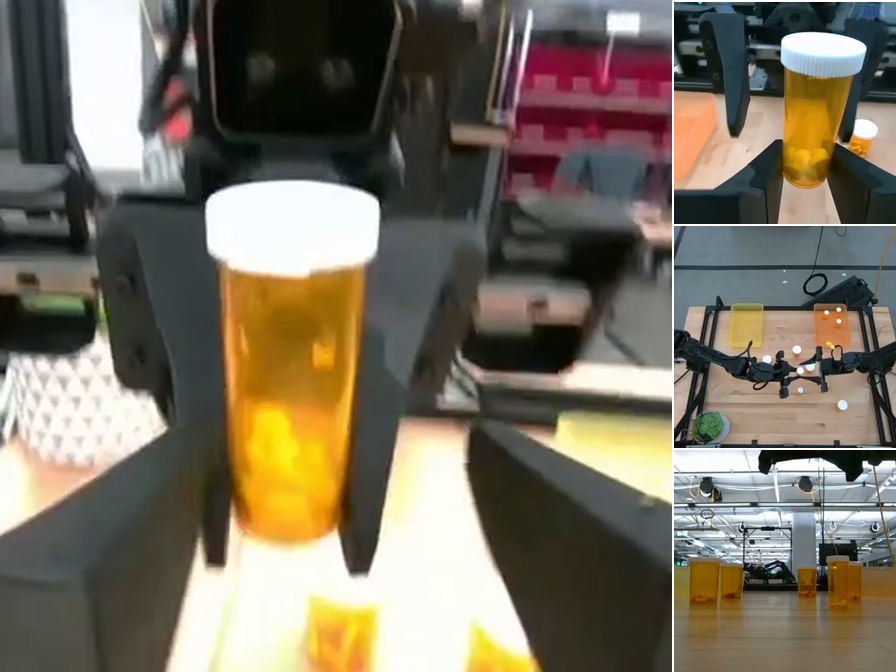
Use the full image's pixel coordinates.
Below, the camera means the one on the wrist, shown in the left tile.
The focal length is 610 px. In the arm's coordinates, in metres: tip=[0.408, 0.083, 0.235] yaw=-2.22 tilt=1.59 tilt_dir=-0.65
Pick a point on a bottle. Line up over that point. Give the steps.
Bottle: pixel (284, 374)
Going straight down, the gripper lands at: (335, 442)
Error right in the image ~ -0.010 m
Error up in the image ~ -0.009 m, after correcting for the viewing angle (in raw pixels, the point is above the landing spot)
Image right, in the arm's axes = (cos(yaw), sin(yaw)) = (cos(-2.22), sin(-2.22)) = (-0.605, -0.797)
Image up, in the arm's axes = (-sin(yaw), cos(yaw)) = (0.797, -0.605)
Move = error right * image right + error up * image up = -0.010 * (-0.605, -0.797) + (-0.009) * (0.797, -0.605) = (-0.001, 0.013) m
New position = tip + move = (0.408, 0.083) + (-0.001, 0.013) = (0.407, 0.096) m
Length of the move = sqrt((-0.001)**2 + 0.013**2) = 0.013 m
Lined up before moving (within 0.02 m)? 0.013 < 0.02, so yes
